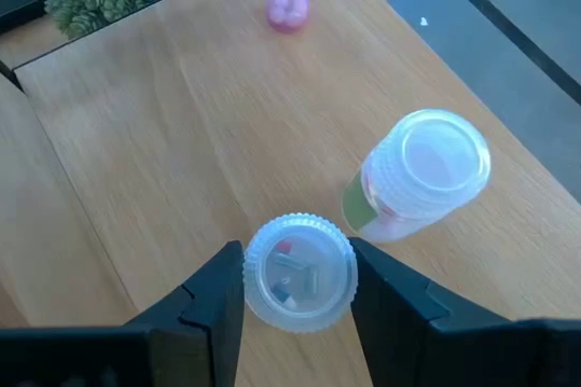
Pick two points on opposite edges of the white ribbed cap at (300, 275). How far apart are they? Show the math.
Actual span ≈ 3.2 cm
Edges: (295, 214), (305, 332)
Span in pixels = √((305 − 295)² + (332 − 214)²) = 118 px
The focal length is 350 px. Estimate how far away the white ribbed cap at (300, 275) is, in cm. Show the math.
Distance from the camera = focal length × actual span / span in pixels = 350 × 3.2 / 118 = 9.5 cm
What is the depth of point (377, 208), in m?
0.12
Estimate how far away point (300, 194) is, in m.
0.16
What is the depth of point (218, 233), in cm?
15.1
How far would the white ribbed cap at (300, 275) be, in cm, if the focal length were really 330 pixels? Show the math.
Distance from the camera = focal length × actual span / span in pixels = 330 × 3.2 / 118 = 8.9 cm
